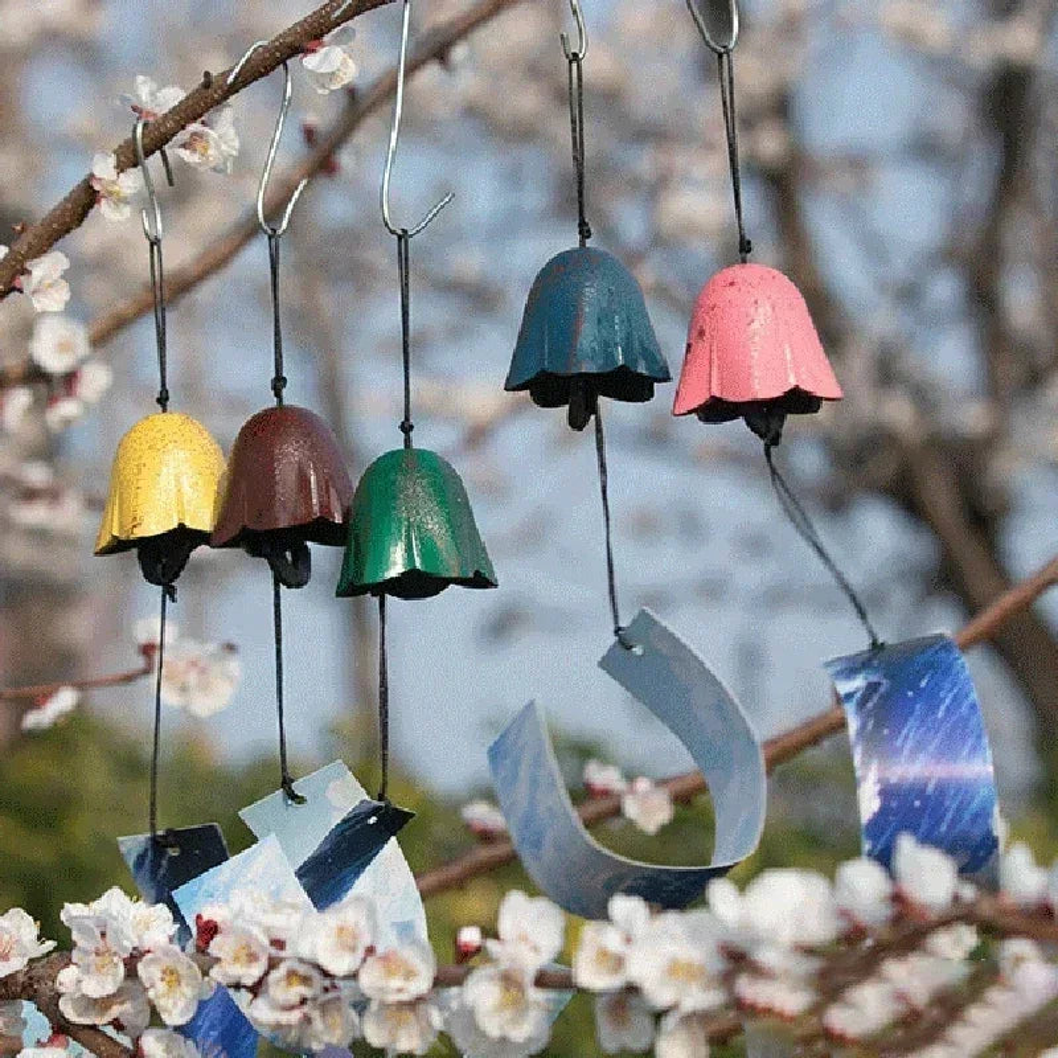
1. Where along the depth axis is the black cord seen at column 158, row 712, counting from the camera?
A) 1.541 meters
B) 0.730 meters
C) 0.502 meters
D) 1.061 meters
B
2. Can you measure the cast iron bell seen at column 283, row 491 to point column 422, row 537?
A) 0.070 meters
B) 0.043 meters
B
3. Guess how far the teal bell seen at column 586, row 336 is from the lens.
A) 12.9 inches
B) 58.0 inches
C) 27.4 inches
C
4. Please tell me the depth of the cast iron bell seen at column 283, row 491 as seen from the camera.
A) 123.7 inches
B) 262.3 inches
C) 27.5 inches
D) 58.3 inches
C
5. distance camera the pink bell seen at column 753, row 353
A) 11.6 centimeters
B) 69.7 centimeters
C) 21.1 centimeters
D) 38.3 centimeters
B
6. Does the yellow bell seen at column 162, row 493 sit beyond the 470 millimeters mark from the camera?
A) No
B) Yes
B
